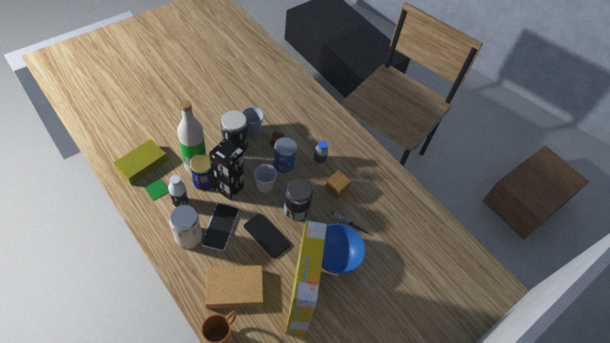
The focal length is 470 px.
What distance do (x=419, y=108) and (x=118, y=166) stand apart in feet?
4.96

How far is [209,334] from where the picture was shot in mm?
1276

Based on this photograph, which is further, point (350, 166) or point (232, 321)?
point (350, 166)

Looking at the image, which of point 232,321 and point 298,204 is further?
point 298,204

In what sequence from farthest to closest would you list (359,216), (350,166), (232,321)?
(350,166)
(359,216)
(232,321)

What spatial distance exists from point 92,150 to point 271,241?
2.250 ft

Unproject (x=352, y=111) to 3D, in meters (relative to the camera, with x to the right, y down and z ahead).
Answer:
(0.240, -0.301, 2.347)

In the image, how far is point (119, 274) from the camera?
223.6 cm

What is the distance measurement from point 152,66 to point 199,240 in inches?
30.94

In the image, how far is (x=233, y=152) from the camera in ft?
4.53

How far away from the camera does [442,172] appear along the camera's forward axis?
9.055 ft

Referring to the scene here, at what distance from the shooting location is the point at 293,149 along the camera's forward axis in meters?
1.52

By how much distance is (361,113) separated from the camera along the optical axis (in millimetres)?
2339

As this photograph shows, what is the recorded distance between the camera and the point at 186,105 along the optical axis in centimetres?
133.3

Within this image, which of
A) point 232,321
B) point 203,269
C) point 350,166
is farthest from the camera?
point 350,166

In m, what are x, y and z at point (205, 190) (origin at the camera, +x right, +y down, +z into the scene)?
(-0.324, 0.061, 1.525)

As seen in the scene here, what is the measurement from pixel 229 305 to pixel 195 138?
500 mm

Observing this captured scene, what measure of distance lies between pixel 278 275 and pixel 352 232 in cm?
25.9

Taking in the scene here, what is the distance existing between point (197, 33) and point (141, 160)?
2.265 ft

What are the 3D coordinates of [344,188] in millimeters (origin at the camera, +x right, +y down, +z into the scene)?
(128, 57, 1531)

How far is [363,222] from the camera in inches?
59.85

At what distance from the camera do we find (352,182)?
5.261ft

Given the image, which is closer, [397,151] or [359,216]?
[359,216]
